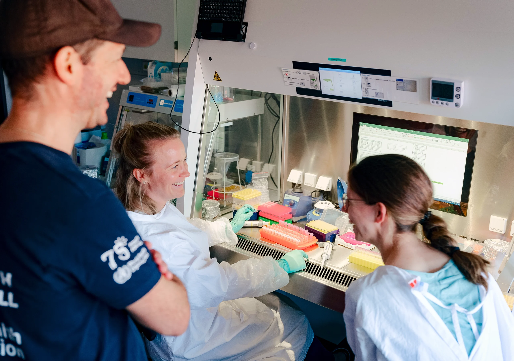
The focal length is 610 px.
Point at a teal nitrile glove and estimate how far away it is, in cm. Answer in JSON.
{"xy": [293, 261], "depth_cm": 211.5}
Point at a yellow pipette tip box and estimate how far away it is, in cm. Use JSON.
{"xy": [321, 226], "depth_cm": 236.4}
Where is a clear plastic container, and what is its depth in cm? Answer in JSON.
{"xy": [261, 184], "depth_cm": 264.4}
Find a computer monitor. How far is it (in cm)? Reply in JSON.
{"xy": [424, 150], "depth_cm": 227.2}
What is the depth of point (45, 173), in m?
1.32
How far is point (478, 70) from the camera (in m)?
1.83
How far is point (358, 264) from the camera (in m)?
2.16
